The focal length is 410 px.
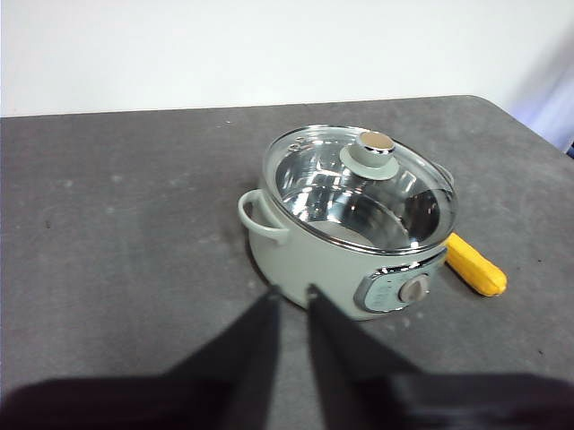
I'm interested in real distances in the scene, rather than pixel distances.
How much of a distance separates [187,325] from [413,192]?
331mm

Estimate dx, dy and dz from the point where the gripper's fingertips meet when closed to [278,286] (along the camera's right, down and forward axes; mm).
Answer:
(-18, 58, 352)

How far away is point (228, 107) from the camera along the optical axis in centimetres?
83.6

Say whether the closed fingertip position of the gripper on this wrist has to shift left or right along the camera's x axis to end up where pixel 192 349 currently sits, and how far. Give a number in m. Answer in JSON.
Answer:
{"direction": "left", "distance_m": 0.109}

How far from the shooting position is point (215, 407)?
6.3 cm

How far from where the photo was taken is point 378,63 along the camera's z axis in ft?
3.02

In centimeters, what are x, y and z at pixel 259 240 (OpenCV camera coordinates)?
(-4.0, 3.0, 48.2)

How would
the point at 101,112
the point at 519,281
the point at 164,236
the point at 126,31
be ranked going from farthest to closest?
the point at 101,112, the point at 126,31, the point at 519,281, the point at 164,236

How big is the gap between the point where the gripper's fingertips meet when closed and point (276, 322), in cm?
1.1

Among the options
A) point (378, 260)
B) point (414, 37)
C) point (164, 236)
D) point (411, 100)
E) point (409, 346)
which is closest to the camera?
point (378, 260)

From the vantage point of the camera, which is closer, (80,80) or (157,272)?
(157,272)

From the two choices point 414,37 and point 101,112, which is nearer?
point 101,112

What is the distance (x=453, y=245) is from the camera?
1.958 feet

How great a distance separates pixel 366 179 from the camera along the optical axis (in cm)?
45.7

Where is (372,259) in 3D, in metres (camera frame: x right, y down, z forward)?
(0.079, 0.044, 0.407)

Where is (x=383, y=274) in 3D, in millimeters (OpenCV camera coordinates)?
(92, 61, 417)

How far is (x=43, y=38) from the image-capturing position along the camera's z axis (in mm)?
623

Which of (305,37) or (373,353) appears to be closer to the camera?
(373,353)

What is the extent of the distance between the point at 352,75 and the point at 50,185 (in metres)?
0.64

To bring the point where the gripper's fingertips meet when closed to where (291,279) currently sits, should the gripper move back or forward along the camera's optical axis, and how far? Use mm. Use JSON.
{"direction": "forward", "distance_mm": 329}

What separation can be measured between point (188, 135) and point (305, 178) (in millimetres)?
290

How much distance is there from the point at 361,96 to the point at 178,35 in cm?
44.8

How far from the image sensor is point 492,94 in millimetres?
1157

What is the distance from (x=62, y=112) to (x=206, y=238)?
0.39 meters

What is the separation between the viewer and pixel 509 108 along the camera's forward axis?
123.8 cm

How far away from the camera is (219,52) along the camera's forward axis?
2.472ft

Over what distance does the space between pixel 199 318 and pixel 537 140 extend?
0.91 m
